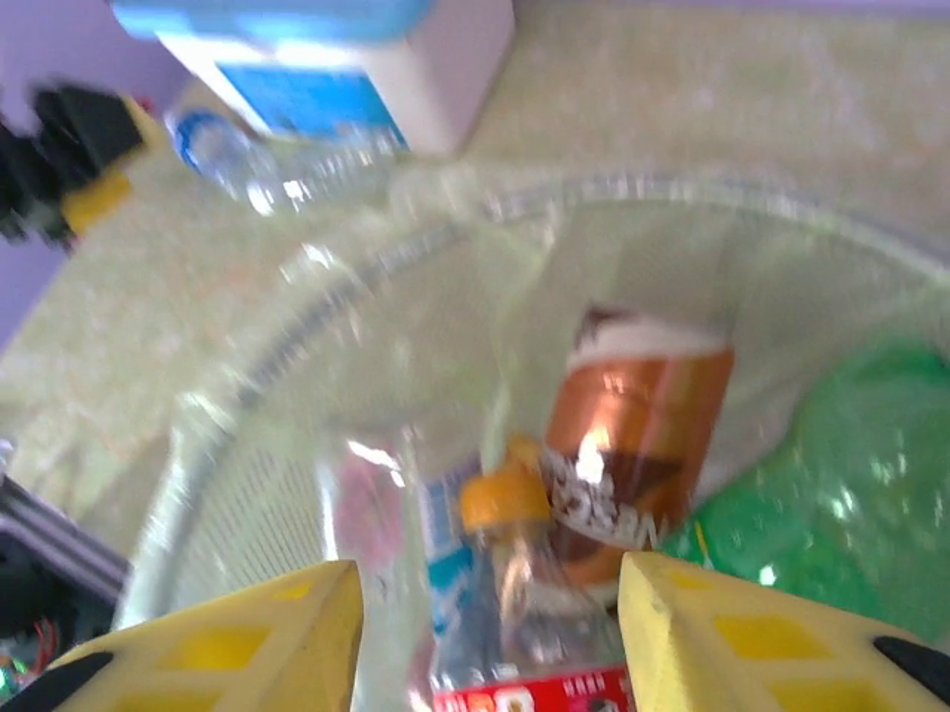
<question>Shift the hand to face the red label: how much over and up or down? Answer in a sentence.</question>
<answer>Shift 3.0 centimeters to the right and 7.6 centimeters down.</answer>
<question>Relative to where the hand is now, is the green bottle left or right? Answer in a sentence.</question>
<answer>Pretty sure it's right.</answer>
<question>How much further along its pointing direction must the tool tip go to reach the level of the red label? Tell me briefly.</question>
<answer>Around 3.5 centimeters forward.</answer>
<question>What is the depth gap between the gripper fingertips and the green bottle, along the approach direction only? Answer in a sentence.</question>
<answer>That'd be 3.8 centimeters.</answer>
